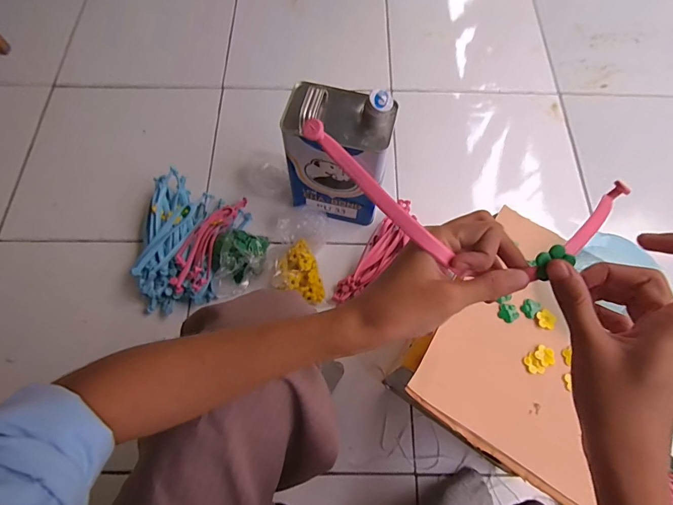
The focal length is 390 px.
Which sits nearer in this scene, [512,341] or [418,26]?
[512,341]

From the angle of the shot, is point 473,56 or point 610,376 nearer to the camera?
point 610,376

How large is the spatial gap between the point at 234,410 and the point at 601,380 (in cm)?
23.9

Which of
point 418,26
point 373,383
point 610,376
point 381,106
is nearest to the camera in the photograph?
point 610,376

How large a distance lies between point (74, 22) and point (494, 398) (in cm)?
123.8

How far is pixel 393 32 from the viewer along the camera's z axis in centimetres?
99.0

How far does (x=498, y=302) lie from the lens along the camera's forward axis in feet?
1.568

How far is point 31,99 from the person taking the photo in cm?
86.2

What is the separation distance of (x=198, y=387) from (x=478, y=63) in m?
0.980

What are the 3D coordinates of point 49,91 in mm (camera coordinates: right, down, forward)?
(-642, -361, 877)

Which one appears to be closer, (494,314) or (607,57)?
(494,314)

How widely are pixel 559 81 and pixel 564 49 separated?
0.106m

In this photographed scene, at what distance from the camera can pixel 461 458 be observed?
2.042 ft

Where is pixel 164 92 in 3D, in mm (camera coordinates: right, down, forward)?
(-375, -350, 853)

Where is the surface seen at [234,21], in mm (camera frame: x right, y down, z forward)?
(-255, -577, 979)

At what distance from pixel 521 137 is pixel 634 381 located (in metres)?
0.801

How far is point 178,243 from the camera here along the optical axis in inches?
27.55

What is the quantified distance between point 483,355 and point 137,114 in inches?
32.50

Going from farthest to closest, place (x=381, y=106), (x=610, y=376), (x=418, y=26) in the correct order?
(x=418, y=26) > (x=381, y=106) > (x=610, y=376)

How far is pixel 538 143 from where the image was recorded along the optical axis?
86.4 cm

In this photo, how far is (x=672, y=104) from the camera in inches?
34.77

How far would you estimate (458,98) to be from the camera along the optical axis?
920 millimetres

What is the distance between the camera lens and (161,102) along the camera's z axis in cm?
85.1
